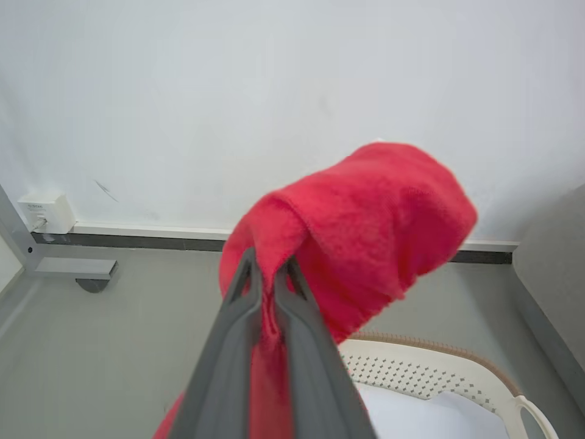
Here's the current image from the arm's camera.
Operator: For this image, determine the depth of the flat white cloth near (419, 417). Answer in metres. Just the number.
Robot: 0.461
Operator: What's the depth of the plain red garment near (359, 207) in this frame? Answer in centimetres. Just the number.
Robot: 8.9
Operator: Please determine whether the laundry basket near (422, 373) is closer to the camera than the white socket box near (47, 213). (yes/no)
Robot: Yes
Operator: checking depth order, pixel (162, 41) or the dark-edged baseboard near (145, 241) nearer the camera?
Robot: pixel (162, 41)
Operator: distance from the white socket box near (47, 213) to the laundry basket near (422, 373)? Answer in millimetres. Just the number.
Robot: 813
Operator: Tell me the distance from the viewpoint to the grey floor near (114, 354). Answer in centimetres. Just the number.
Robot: 52.1
